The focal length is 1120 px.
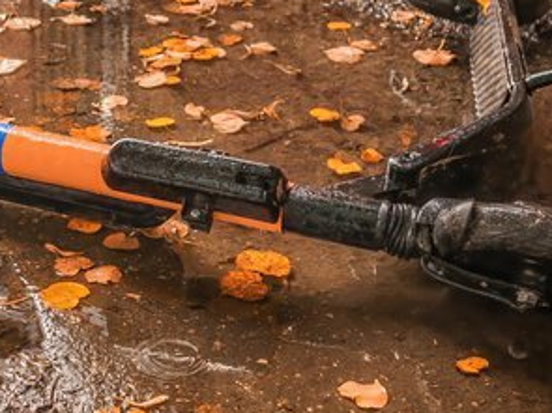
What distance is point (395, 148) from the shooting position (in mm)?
3111

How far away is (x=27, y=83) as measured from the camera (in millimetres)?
3322

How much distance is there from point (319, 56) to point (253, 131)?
0.52m

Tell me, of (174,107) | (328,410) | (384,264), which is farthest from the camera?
(174,107)

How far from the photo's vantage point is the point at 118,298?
250 cm

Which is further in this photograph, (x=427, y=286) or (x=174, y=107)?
(x=174, y=107)

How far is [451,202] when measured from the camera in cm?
234

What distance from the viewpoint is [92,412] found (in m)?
2.18

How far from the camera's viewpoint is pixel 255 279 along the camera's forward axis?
2586 millimetres

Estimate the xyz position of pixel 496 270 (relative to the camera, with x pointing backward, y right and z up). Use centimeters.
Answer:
(-231, 43, -12)

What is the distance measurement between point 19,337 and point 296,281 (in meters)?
0.64

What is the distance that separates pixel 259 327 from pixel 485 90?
3.21 feet

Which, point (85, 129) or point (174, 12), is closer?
point (85, 129)

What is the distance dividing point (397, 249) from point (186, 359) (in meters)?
0.49

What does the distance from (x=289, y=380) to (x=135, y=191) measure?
1.61 feet

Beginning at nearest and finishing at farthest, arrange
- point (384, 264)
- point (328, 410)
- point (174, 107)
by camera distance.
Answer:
point (328, 410), point (384, 264), point (174, 107)

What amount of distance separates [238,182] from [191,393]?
430 millimetres

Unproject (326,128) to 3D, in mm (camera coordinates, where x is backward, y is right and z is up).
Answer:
(-3181, 137, 222)

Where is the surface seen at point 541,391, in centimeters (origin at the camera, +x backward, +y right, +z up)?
(-232, 51, -36)

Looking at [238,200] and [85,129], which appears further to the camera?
[85,129]

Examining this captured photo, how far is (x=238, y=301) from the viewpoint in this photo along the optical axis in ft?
8.26

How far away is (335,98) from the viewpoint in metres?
3.33

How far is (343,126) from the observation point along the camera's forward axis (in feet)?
10.5
